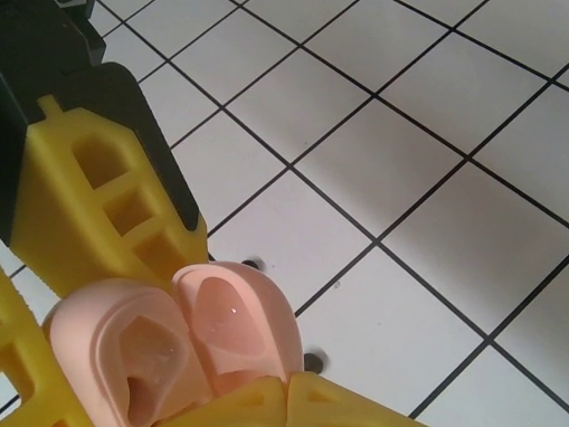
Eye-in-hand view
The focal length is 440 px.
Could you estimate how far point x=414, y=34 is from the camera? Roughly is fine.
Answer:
about 42 cm
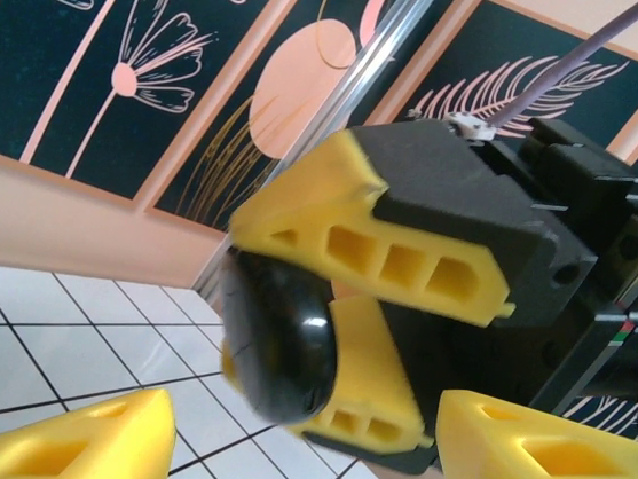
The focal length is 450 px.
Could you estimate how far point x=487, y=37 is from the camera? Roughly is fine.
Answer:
about 78 cm
